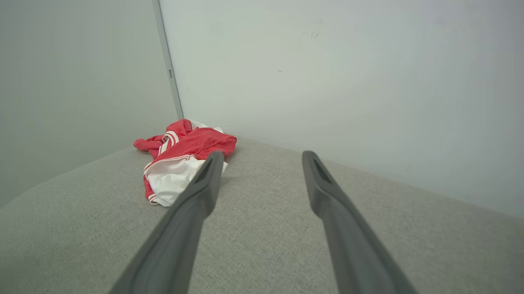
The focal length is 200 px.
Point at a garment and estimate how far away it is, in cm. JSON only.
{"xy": [184, 155], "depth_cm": 35.0}
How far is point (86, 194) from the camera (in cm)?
34.1
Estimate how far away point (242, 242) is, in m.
0.235
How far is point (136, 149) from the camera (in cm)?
51.0
